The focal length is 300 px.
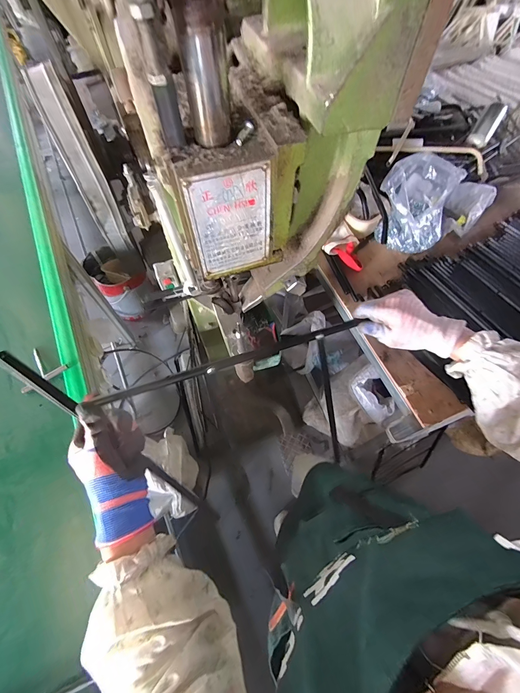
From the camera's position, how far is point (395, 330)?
1.403 ft

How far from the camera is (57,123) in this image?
2.285ft

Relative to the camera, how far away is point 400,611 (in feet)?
0.641

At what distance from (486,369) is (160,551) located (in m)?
0.447

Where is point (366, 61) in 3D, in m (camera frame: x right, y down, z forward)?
(0.071, -0.189, 0.197)

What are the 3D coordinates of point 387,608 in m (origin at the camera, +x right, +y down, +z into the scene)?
(0.090, 0.185, 0.209)

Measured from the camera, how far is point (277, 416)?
1.295 meters

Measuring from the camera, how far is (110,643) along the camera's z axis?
270mm

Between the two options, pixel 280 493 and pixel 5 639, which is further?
pixel 280 493

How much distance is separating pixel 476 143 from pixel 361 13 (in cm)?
111.5

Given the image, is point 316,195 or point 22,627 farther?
point 22,627

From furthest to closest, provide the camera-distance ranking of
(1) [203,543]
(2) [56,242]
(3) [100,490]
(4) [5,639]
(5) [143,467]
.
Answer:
(1) [203,543] → (2) [56,242] → (4) [5,639] → (5) [143,467] → (3) [100,490]

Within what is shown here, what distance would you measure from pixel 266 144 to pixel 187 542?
4.430ft

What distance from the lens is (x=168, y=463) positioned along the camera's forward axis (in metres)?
1.018

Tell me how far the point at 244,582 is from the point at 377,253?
52.72 inches

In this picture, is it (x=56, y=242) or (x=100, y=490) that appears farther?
(x=56, y=242)

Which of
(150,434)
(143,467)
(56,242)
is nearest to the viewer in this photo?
(143,467)

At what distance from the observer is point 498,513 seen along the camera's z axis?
1191 mm

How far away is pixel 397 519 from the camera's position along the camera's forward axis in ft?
1.521

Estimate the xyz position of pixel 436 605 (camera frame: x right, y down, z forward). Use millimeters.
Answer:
(113, 166, 191)

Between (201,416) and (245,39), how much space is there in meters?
1.222

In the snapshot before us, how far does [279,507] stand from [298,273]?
1.176 m

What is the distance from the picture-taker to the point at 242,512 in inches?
50.34
